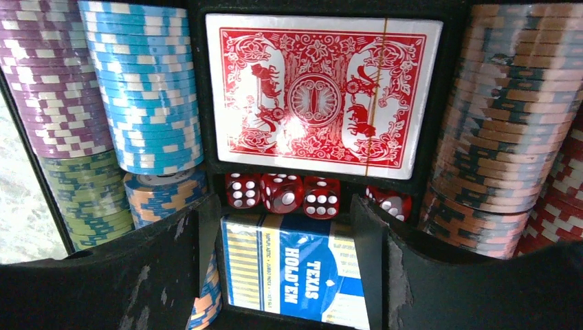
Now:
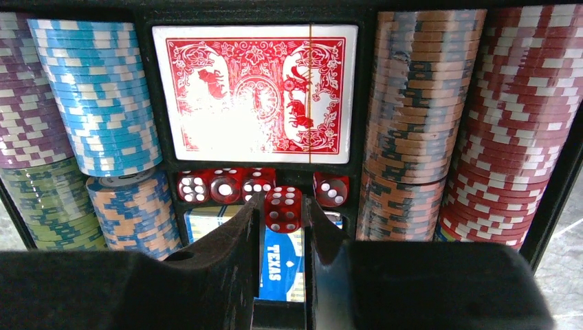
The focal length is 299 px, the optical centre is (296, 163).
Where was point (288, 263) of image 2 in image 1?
[328, 282]
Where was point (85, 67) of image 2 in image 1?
[133, 55]
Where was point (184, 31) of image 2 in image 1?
[241, 21]
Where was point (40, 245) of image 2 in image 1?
[74, 238]
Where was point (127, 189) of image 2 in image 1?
[166, 189]
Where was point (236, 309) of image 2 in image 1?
on the gripper
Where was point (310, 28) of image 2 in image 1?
[385, 22]
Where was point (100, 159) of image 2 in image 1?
[140, 155]
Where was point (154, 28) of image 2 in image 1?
[208, 16]
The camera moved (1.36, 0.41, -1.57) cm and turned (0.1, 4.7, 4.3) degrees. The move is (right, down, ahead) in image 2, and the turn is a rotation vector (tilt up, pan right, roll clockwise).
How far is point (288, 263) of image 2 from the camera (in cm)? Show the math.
Match in image 1: (328, 282)
Lens distortion: small
With the camera's turn undone = (328, 282) rotated by (-0.1, -4.7, -4.3) degrees = (312, 280)
Shift in x = 312 - 288 = 24 px
Pixels from centre = 312 - 296 = 16 px
Depth = (focal length * move right - pixels from centre * move ahead) / shift = (299 * 1.36 - 16 * (-1.57)) / 24 = (406.64 - (-25.12)) / 24 = 431.76 / 24 = 18.0 cm
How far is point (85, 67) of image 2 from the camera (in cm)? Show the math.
Match in image 1: (133, 55)
Lens distortion: small
With the camera's turn undone = (133, 55) rotated by (-0.1, -4.7, -4.3) degrees = (92, 64)
Shift in x = 92 - 85 = 7 px, too small to triangulate
Depth by eye: about 11.9 cm
